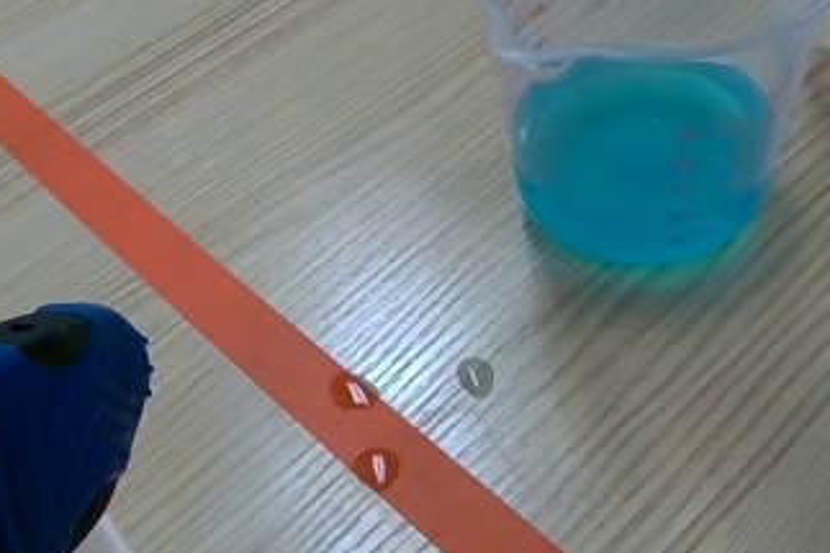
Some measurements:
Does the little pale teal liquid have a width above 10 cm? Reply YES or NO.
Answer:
NO.
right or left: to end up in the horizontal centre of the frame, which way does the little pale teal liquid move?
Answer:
Left.
